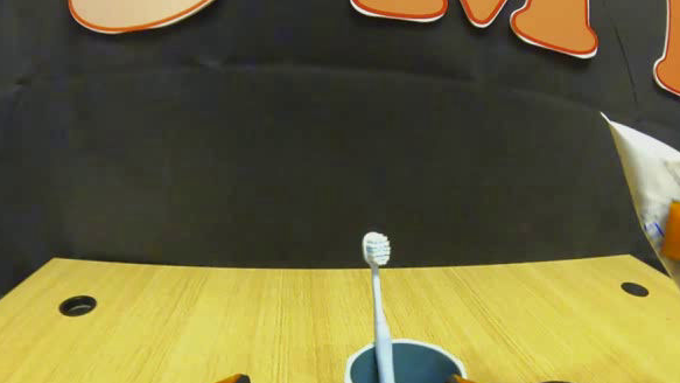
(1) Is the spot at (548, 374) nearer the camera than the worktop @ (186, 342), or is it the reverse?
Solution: the spot at (548, 374)
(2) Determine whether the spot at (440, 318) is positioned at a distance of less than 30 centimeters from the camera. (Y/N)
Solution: N
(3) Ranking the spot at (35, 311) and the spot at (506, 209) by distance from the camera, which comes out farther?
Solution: the spot at (506, 209)
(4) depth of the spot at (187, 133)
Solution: 50.8 centimeters
